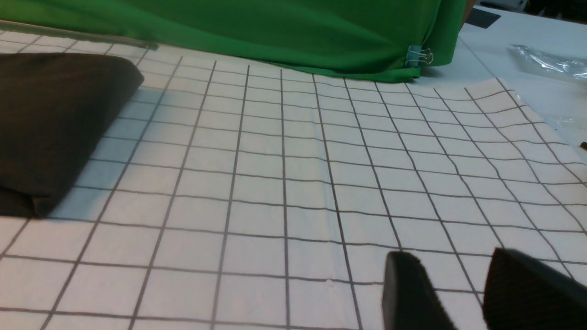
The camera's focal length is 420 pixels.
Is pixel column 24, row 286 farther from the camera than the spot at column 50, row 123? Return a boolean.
False
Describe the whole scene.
A white surface with a dark grid pattern fills most of the view. A dark, soft-looking item lies on one side, and something bright green stands along the back. Black gripper fingers reach in from the bottom edge.
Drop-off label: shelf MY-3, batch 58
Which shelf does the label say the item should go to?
Shelf MY-3
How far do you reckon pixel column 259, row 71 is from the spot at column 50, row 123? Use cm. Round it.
~27 centimeters
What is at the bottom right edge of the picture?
The black fingers of the gripper are there.
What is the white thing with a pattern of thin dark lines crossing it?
A grid-patterned surface
